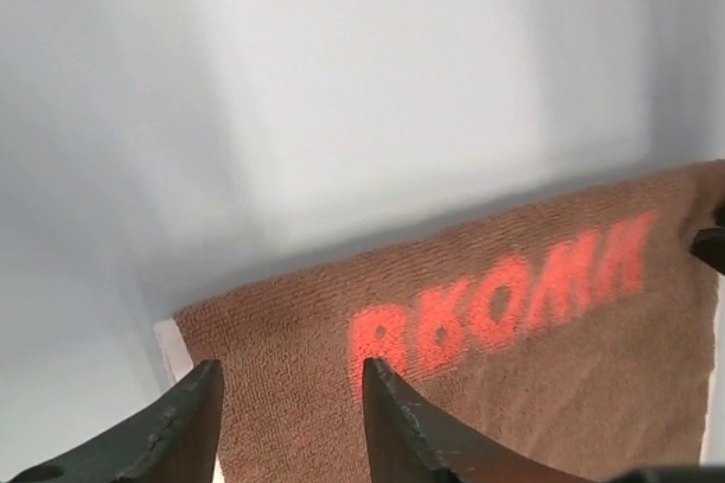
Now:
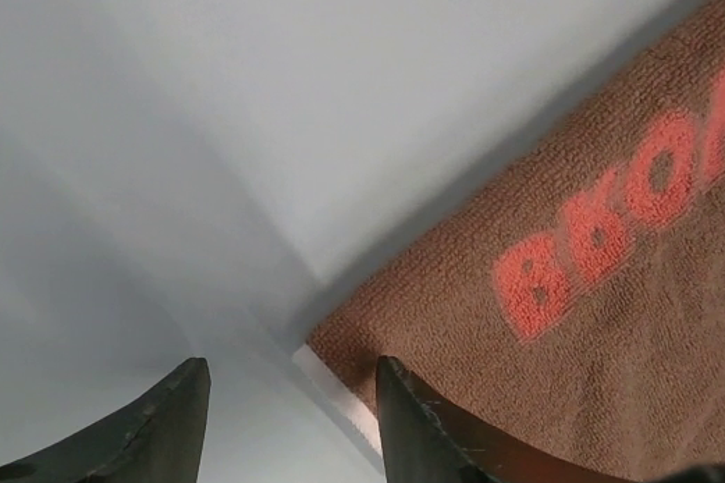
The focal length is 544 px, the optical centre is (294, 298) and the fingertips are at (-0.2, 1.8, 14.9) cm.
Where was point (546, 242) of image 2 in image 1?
[400, 318]
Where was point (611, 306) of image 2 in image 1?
[434, 399]
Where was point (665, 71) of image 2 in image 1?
[521, 227]
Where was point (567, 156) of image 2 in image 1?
[437, 253]
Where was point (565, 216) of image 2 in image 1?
[421, 302]
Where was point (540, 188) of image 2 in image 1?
[410, 268]
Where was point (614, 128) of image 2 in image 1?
[476, 248]
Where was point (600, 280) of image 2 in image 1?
[432, 373]
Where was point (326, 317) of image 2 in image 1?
[199, 300]
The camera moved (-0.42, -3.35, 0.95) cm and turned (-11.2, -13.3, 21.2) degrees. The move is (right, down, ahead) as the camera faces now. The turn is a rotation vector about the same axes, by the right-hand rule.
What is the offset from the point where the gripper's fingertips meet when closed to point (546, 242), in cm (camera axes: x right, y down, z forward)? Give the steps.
Match in image 1: (400, 318)
Lens distortion: small
Without the rotation = (400, 318) rotated by (11.2, 13.3, -21.2) degrees = (520, 142)
Parallax in y = 142 − 242 = -100 px
Pixels from centre = 142 − 298 = -156 px
Depth = (focal length × move down − pixels from centre × move ahead) / parallax = (544 × (-3.35) − (-156) × 0.95) / (-100) = (-1822.4 − (-148.2)) / (-100) = -1674.2 / (-100) = 16.7 cm
Right of the camera = (x − centre x) × depth / focal length = (546 − 294) × 16.7 / 544 = 7.7 cm
Down from the camera = (y − centre y) × depth / focal length = (242 − 298) × 16.7 / 544 = -1.7 cm
Offset = (right, down, depth) − fingertips = (7.7, -1.7, 16.7) − (-0.2, 1.8, 14.9) = (7.9, -3.5, 1.8) cm
Between the fingers? no
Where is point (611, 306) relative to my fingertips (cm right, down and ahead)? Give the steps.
Match in image 1: (434, 399)
Lens distortion: small
Without the rotation = (434, 399) rotated by (11.2, 13.3, -21.2) degrees = (586, 211)
Parallax in y = 211 − 306 = -95 px
Pixels from centre = 211 − 298 = -87 px
Depth = (focal length × move down − pixels from centre × move ahead) / parallax = (544 × (-3.35) − (-87) × 0.95) / (-95) = (-1822.4 − (-82.65)) / (-95) = -1739.75 / (-95) = 18.3 cm
Right of the camera = (x − centre x) × depth / focal length = (611 − 294) × 18.3 / 544 = 10.7 cm
Down from the camera = (y − centre y) × depth / focal length = (306 − 298) × 18.3 / 544 = 0.3 cm
Offset = (right, down, depth) − fingertips = (10.7, 0.3, 18.3) − (-0.2, 1.8, 14.9) = (10.9, -1.5, 3.4) cm
Between the fingers? no
